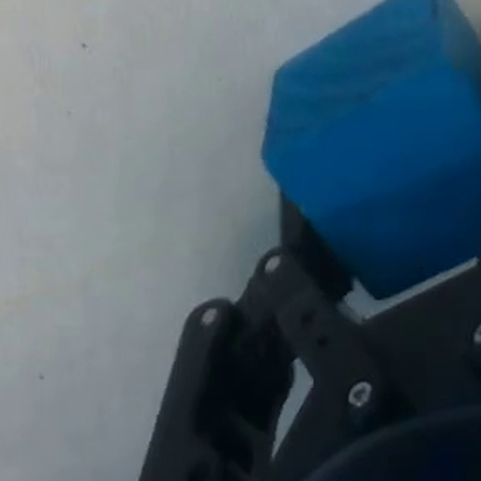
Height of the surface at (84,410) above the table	0 mm
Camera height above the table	246 mm
